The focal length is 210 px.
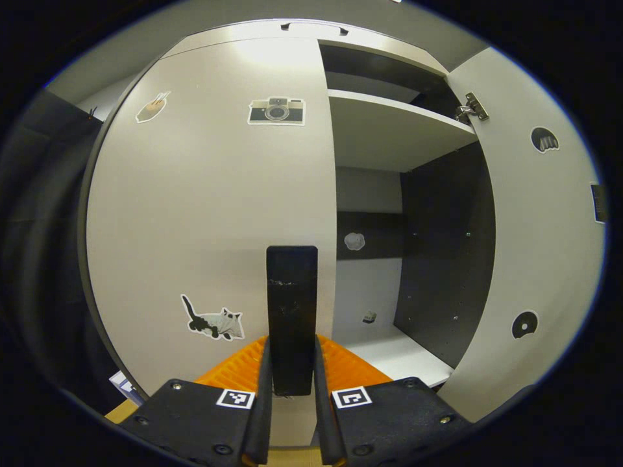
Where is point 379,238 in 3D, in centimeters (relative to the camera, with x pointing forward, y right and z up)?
(48.4, 16.6, -1.3)

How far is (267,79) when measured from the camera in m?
0.154

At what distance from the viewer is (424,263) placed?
1.300ft

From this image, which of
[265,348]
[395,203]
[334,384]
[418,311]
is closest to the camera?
[334,384]

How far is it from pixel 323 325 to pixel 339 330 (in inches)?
14.72

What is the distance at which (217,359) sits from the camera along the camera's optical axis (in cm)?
14.7

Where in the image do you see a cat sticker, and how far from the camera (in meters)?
(213,320), 0.147 meters

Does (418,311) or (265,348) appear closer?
(265,348)

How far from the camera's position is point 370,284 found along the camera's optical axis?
1.585ft

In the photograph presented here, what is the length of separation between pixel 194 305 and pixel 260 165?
144 mm

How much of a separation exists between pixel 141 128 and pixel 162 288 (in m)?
0.188

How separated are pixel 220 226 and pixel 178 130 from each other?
0.388 feet

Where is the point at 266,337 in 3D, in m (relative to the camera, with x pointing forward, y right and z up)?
(0.134, -0.032, -0.088)

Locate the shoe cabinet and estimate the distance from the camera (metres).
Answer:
(391, 130), 0.257 metres

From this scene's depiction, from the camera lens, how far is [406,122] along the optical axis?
228mm

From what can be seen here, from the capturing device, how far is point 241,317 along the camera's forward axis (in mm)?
150

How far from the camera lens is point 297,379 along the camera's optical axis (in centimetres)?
12.3

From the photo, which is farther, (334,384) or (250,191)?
(250,191)

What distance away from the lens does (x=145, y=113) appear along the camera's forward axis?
13.4 cm
